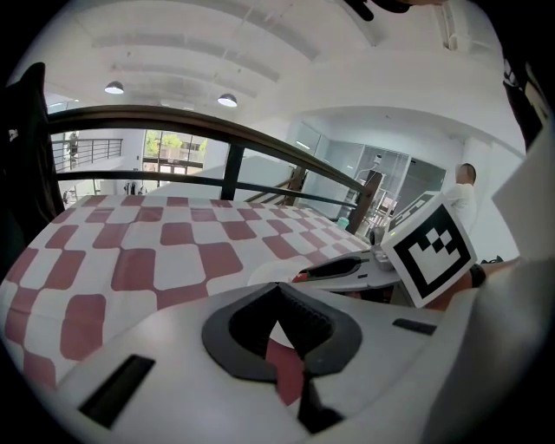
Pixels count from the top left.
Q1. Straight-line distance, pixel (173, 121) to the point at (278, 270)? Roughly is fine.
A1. 0.5 m

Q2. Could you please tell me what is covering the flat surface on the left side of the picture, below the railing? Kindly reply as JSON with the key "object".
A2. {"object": "checkered tablecloth"}

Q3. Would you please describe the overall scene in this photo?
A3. This is a wide-angle view from a gripper held over a table in a bright indoor space with white walls and ceiling. A dark railing runs behind the table, with windows and glass partitions farther back. A person stands in the background on the right.

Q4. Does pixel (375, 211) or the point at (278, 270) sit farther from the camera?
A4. pixel (375, 211)

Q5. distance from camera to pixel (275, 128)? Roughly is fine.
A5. 3.1 m

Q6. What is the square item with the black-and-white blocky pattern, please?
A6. A fiducial marker tag

